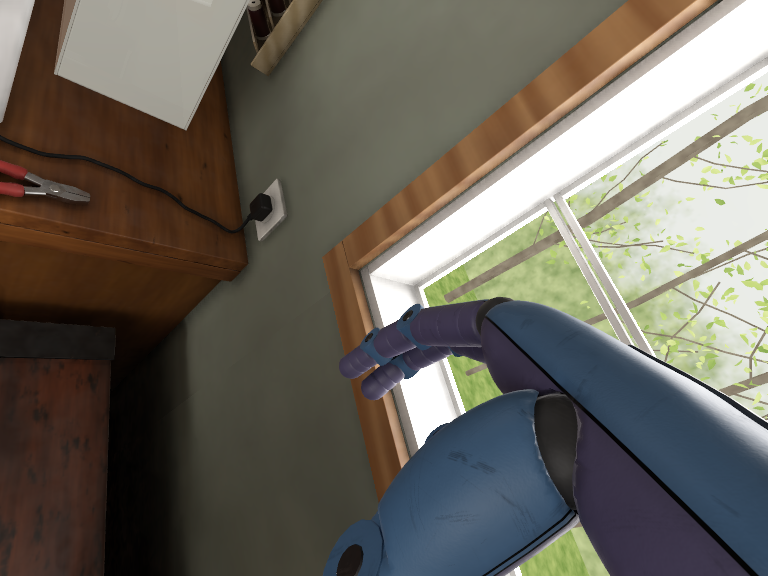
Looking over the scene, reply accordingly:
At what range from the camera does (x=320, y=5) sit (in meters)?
0.726

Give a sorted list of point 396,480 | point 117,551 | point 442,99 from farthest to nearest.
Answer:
1. point 117,551
2. point 442,99
3. point 396,480

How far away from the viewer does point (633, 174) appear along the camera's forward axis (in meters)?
3.261

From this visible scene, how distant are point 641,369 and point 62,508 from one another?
2.578 ft

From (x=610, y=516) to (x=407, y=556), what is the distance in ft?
0.135

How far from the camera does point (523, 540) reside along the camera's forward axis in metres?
0.077

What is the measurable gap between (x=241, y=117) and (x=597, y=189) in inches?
131.99

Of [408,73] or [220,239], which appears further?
[220,239]

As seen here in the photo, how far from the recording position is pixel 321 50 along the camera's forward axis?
700mm

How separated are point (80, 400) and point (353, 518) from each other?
50.4 centimetres

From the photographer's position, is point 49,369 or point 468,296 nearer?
point 49,369

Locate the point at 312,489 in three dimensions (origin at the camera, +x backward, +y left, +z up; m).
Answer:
(-0.540, 0.096, -0.269)

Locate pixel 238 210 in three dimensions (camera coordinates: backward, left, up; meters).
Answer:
(-0.797, 0.287, 0.153)

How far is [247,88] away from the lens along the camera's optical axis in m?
0.879

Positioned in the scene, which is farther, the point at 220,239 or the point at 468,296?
the point at 468,296

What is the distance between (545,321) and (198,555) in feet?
2.765

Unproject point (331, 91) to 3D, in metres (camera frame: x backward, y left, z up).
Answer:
(-0.659, 0.086, 0.321)

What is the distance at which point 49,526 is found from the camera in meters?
0.568

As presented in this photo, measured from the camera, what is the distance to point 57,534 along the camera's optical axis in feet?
1.870

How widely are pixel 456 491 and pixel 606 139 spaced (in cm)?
43.7

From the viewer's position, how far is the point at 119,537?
0.963 metres

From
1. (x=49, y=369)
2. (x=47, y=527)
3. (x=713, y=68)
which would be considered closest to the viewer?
(x=713, y=68)

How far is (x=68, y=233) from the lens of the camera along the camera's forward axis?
567mm
